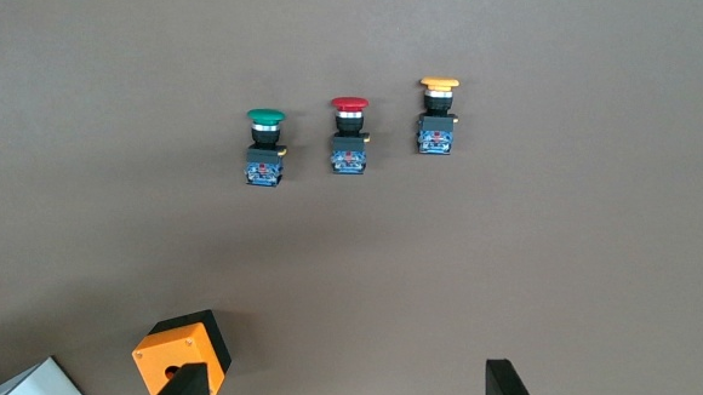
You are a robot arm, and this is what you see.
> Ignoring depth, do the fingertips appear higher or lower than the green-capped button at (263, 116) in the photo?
lower
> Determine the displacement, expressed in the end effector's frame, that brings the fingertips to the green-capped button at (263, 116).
4.1in left, then 4.2in up, then 13.0in forward
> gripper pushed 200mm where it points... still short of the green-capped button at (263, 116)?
yes
